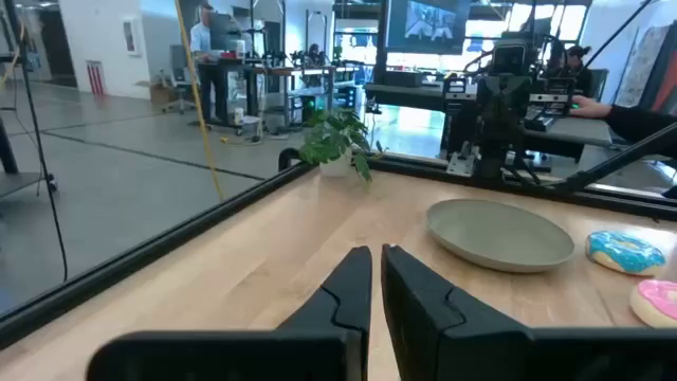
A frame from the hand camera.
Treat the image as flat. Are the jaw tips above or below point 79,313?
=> above
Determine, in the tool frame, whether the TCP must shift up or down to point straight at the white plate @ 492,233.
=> down
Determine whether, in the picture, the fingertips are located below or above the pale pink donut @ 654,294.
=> above
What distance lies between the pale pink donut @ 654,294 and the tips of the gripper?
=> ~0.395 meters
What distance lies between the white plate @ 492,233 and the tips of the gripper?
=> ~0.448 meters
